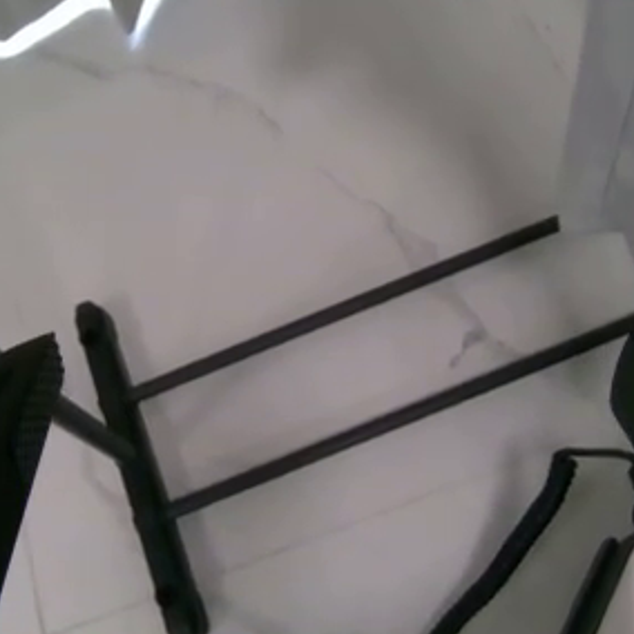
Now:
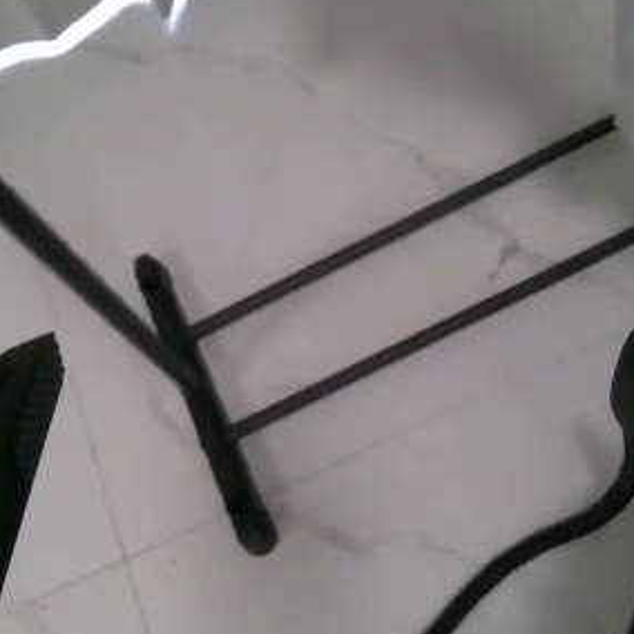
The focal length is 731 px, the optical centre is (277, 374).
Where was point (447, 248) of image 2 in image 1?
[410, 328]
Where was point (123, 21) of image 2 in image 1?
[83, 27]
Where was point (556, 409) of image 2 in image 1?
[508, 515]
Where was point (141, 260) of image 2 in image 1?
[84, 307]
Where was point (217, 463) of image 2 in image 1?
[150, 541]
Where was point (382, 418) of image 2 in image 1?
[329, 507]
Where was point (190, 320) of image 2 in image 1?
[134, 380]
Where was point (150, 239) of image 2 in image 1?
[97, 285]
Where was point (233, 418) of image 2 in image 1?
[172, 494]
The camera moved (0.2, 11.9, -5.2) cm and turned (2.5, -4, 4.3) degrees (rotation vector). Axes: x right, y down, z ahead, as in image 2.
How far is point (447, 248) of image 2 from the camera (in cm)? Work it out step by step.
In image 1: (410, 328)
Lens distortion: small
Without the rotation = (410, 328) rotated by (-2.5, 4, -4.3) degrees = (460, 348)
Parallax in y = 348 - 248 = 100 px
Pixels from centre = 348 - 374 = -26 px
Depth = (focal length · move down - pixels from centre · move ahead) / parallax = (731 · 11.9 - (-26) · (-5.2)) / 100 = (8698.9 - 135.2) / 100 = 8563.7 / 100 = 85.6 cm
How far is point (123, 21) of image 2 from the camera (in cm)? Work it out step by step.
In image 1: (83, 27)
Lens distortion: small
Without the rotation = (83, 27) rotated by (-2.5, 4, -4.3) degrees = (117, 84)
Parallax in y = 84 - 21 = 63 px
Pixels from centre = 84 - 374 = -290 px
Depth = (focal length · move down - pixels from centre · move ahead) / parallax = (731 · 11.9 - (-290) · (-5.2)) / 63 = (8698.9 - 1508) / 63 = 7190.9 / 63 = 114.1 cm
